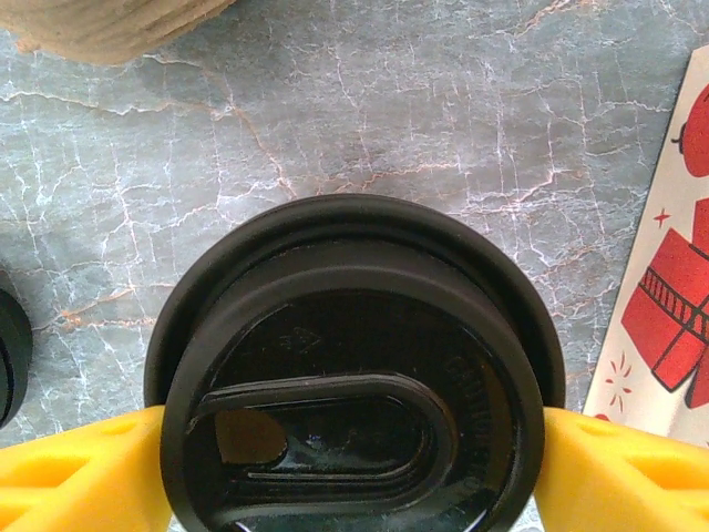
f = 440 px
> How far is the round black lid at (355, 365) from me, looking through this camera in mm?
82 mm.
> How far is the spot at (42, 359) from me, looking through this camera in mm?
211 mm.
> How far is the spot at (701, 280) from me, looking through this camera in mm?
149 mm.
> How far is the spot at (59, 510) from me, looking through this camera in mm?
57 mm.
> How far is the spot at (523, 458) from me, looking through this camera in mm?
83 mm.
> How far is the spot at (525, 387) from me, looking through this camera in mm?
79 mm.
